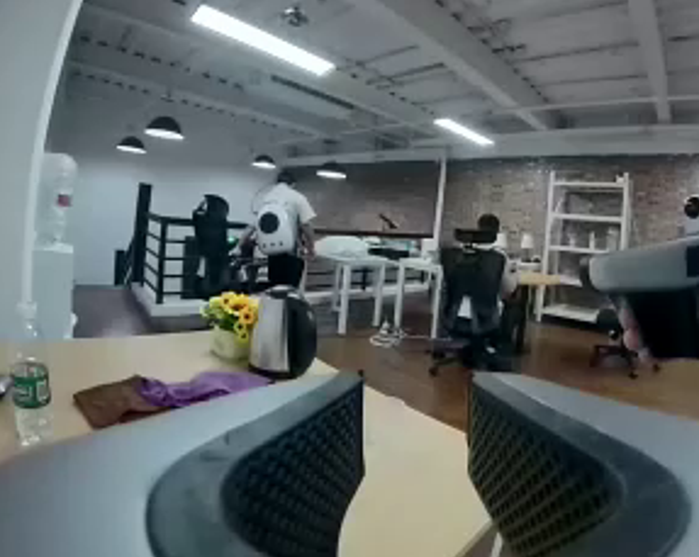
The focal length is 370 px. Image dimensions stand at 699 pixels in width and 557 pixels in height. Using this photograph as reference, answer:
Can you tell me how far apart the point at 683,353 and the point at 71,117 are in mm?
6610

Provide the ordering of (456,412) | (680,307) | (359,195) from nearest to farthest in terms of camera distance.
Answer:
1. (680,307)
2. (456,412)
3. (359,195)

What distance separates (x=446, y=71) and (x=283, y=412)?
4.388m

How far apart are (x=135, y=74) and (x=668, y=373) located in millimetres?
7119

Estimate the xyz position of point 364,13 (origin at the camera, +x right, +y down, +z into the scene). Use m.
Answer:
(0.064, -2.318, 2.706)

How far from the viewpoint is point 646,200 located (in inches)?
143.52

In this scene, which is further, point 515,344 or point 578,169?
point 578,169

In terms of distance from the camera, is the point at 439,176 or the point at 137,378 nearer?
the point at 137,378

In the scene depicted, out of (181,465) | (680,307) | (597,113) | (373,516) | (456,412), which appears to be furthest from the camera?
(597,113)

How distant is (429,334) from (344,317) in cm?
93.8

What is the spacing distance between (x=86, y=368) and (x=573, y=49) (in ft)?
13.187

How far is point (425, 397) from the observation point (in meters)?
2.582

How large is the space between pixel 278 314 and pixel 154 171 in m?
5.606

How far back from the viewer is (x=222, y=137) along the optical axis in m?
5.711

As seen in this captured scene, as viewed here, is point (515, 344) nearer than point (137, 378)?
No

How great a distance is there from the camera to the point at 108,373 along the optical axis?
0.823 meters

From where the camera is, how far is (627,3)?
176.0 cm

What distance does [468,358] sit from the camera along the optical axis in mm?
3089

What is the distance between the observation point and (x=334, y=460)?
0.113 meters

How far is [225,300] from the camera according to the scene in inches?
40.20

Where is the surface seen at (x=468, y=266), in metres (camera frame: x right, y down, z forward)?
(0.913, -0.077, 2.740)

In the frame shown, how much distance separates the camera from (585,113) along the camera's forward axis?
3.894m

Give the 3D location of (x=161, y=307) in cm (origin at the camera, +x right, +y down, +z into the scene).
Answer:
(-186.3, 33.2, 360.5)
